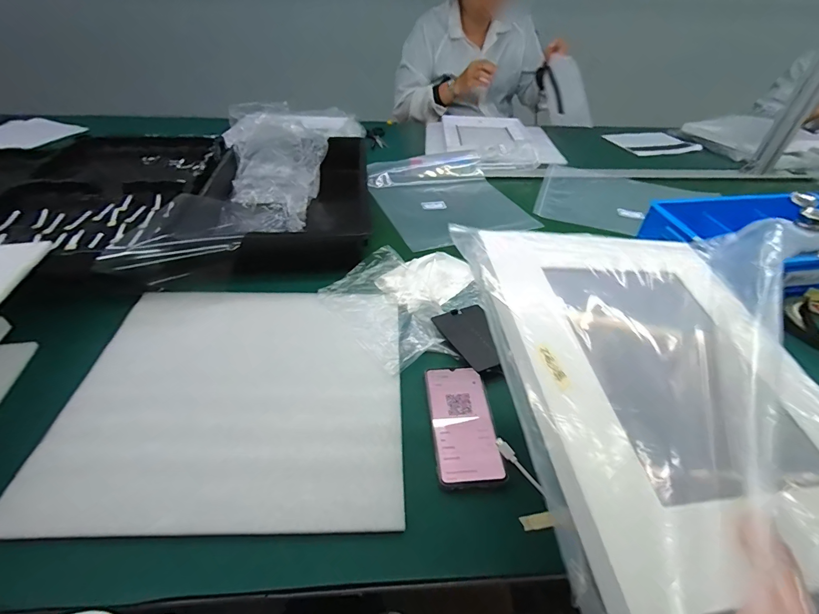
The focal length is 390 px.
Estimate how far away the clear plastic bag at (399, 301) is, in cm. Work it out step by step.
Opposite edges: (359, 342), (468, 266)
True size parallel to the image plane ≈ 20.0 cm
Apparent size = √((468 - 359)² + (342 - 266)²) = 133 px
Depth = focal length × true size / apparent size = 390 × 20.0 / 133 = 58.6 cm
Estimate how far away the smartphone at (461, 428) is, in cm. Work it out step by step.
Opposite edges: (457, 368), (472, 485)
True size parallel to the image plane ≈ 13.5 cm
Apparent size = √((472 - 457)² + (485 - 368)²) = 118 px
Depth = focal length × true size / apparent size = 390 × 13.5 / 118 = 44.6 cm
